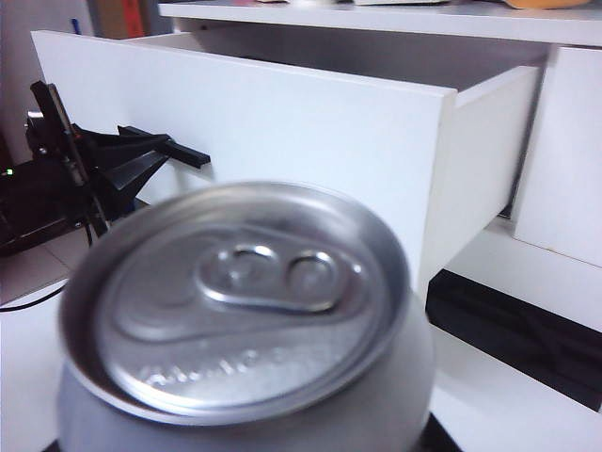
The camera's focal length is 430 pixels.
| the point at (219, 112) range from camera (centimetres) | 36.7 |
| range to the point at (123, 122) (centimetres) | 47.8 |
| range to the point at (64, 257) (centimetres) | 202.0 |
| the point at (351, 156) depth (centimetres) | 29.7 |
| the point at (536, 158) distance from lens (centimetres) | 40.5 |
